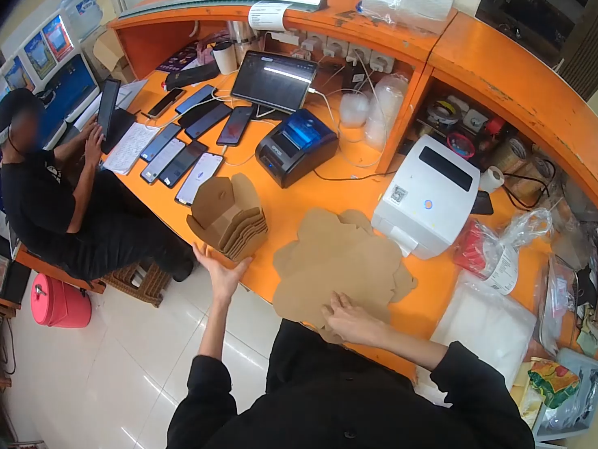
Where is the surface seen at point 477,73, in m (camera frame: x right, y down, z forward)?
(0.252, -0.228, 0.246)

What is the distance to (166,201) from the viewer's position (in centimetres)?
62.3

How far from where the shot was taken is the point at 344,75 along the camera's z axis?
687 millimetres

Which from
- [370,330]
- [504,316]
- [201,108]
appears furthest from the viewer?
[201,108]

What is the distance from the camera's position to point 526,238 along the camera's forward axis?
0.389 meters

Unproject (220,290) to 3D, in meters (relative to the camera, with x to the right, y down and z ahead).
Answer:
(-0.154, 0.126, 0.455)

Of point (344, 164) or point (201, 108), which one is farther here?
point (201, 108)

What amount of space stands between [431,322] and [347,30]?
59.9 cm

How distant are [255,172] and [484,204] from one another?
2.237ft

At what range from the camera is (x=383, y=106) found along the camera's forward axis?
51.0cm

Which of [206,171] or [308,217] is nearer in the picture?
[308,217]

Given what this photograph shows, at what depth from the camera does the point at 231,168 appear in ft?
2.144

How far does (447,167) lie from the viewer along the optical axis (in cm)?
45.0

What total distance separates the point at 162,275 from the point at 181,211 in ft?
3.050

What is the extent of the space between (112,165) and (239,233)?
0.677 metres

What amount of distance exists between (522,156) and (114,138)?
146.4 centimetres

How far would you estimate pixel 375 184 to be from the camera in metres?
0.642

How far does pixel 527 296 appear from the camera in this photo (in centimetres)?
48.8

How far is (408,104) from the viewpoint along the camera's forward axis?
1.310 ft

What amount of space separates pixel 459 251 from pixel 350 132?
45.0 cm

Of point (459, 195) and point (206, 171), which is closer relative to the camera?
point (459, 195)

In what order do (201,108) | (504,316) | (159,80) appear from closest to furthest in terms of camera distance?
(504,316)
(201,108)
(159,80)

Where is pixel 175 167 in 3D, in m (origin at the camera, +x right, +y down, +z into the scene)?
(-0.371, -0.171, 0.669)
